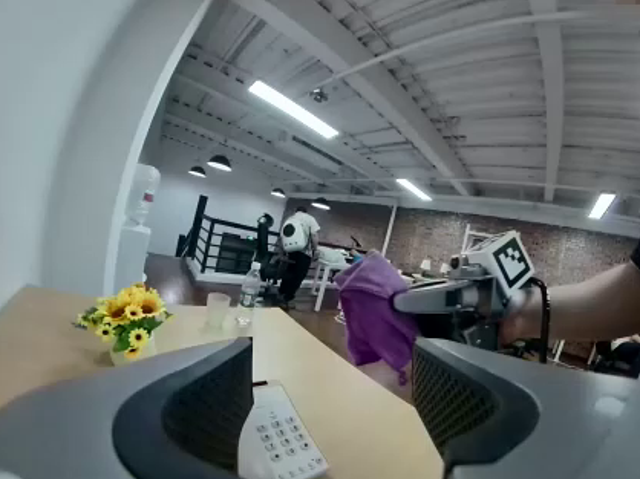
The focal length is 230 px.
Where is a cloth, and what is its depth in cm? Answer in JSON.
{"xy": [372, 316], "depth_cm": 27.3}
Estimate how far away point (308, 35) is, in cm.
151.0
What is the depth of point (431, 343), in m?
0.079
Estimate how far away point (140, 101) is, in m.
0.793
